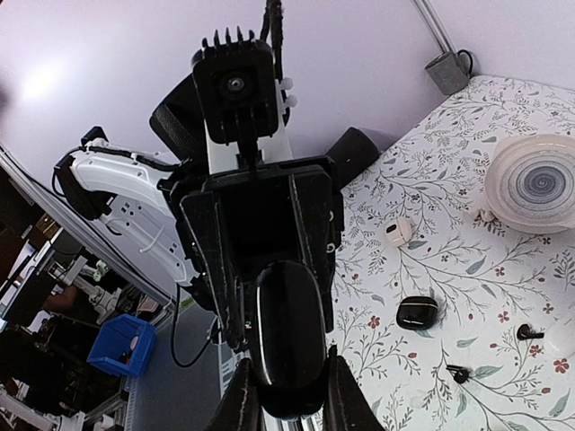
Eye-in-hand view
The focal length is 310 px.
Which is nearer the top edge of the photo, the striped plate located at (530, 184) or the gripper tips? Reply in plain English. The striped plate located at (530, 184) is nearer the top of the photo than the gripper tips.
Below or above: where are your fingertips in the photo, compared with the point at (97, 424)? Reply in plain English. The fingertips appear above the point at (97, 424) in the photo.
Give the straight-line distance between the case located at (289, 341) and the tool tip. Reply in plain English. About 0.9 inches straight-line.
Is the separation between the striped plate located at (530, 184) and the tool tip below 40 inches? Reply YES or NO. YES.
